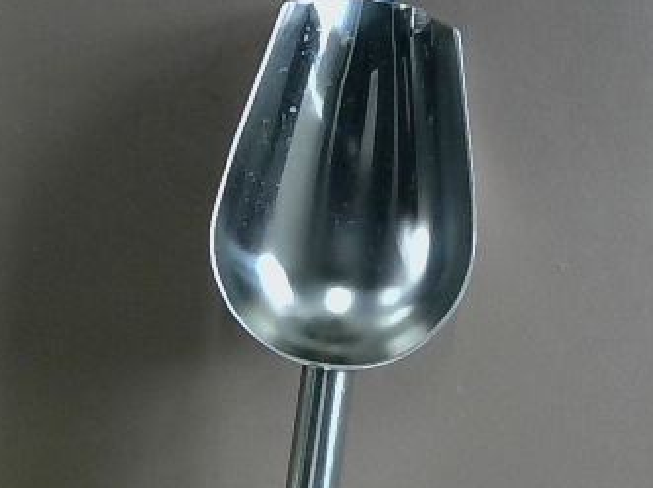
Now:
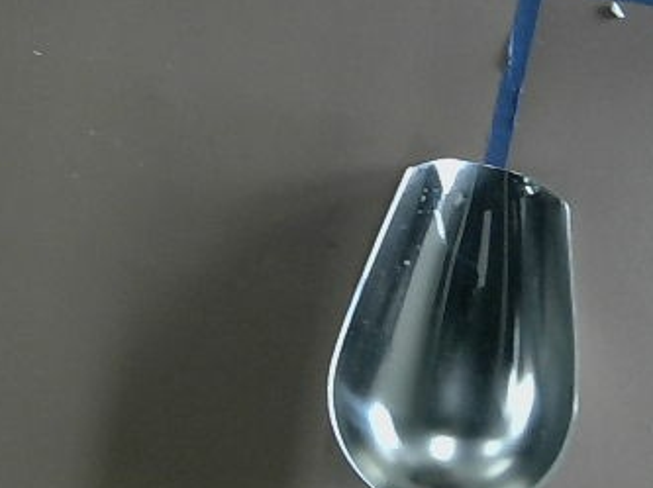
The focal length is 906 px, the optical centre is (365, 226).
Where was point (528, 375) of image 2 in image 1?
[424, 218]
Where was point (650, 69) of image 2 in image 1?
out of view
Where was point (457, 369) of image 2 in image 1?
[352, 219]
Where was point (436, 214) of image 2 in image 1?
[320, 55]
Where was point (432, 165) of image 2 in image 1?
[312, 2]
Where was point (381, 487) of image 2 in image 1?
[273, 342]
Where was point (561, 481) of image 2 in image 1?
[468, 327]
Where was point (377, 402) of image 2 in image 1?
[267, 257]
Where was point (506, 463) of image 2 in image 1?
[406, 310]
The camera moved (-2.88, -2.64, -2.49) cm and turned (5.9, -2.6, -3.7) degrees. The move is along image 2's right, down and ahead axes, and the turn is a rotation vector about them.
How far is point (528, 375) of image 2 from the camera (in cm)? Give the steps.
In image 1: (424, 218)
Lens distortion: small
Corrected for the turn = (424, 218) rotated by (-5.9, 2.6, 3.7) degrees = (463, 317)
Disparity in x = 463 - 528 = -65 px
Pixels from centre = 463 - 365 = 98 px
Depth = (focal length * move right - pixels from centre * move ahead) / disparity = (906 * (-2.88) - 98 * (-2.49)) / (-65) = (-2609.28 - (-244.02)) / (-65) = -2365.26 / (-65) = 36.4 cm
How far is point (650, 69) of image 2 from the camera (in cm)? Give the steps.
In image 1: out of view, so can't triangulate
Depth by eye: about 40.6 cm
